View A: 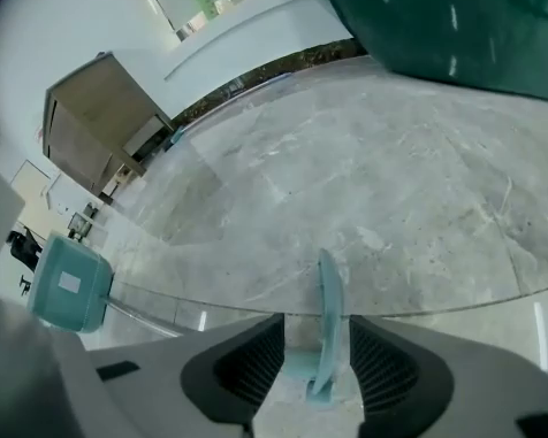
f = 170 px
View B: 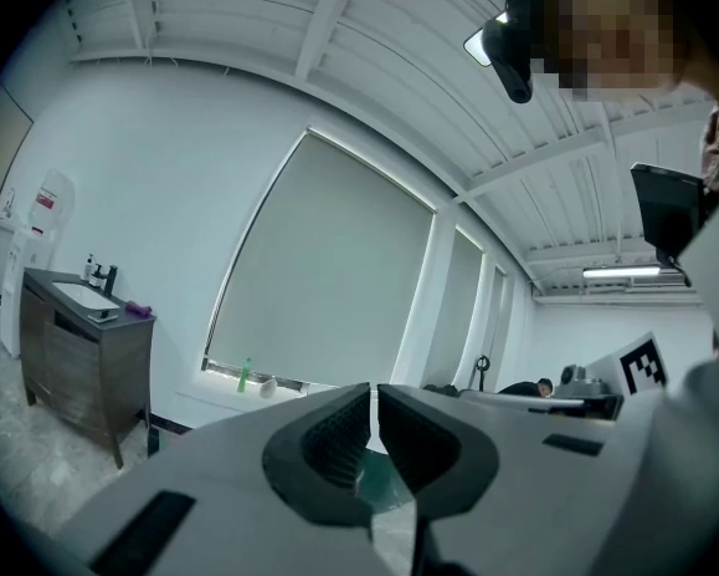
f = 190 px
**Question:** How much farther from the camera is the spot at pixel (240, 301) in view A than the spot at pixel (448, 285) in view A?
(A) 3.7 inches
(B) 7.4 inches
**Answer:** A

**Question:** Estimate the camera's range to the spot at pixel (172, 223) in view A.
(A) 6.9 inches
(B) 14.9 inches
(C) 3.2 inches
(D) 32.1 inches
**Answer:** B

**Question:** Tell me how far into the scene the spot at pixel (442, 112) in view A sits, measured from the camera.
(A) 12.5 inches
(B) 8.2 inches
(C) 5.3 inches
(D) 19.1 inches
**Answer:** B

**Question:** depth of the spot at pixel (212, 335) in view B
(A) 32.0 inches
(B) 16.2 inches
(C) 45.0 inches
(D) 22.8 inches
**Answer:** C

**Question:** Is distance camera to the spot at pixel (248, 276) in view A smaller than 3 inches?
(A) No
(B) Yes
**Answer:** A

